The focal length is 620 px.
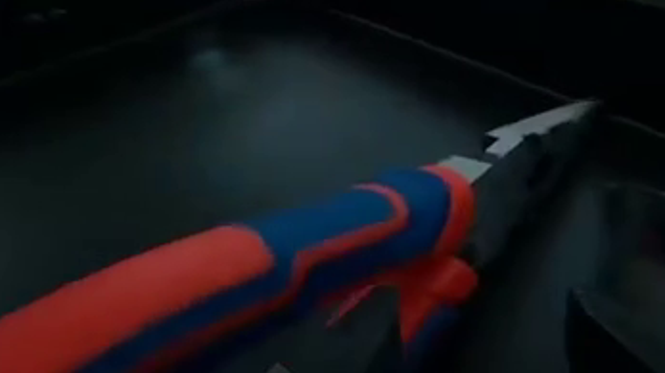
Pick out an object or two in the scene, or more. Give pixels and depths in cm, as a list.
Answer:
- red-and-blue pliers (227, 307): 10.4 cm

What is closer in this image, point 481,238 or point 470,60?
point 481,238

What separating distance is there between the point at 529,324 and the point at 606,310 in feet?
0.176

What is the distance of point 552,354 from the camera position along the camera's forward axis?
0.435 feet

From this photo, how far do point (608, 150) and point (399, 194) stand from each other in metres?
0.094

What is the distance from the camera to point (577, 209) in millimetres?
165

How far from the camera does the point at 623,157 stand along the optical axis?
0.179 m

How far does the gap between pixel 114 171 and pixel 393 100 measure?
0.100 metres

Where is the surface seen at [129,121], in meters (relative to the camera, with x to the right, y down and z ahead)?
(-0.075, -0.024, 0.248)

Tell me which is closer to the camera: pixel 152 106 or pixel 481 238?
pixel 481 238

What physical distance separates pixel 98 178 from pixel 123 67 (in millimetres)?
84

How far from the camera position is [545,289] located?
0.146 metres

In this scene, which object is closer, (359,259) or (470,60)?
(359,259)

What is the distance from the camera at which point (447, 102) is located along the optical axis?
22.4 centimetres

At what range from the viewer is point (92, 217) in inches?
7.99

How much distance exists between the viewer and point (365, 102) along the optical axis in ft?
0.765

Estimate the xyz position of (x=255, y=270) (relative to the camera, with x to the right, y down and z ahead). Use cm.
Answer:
(-1.2, 1.4, 10.6)

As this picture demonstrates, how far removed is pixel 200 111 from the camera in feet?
0.807
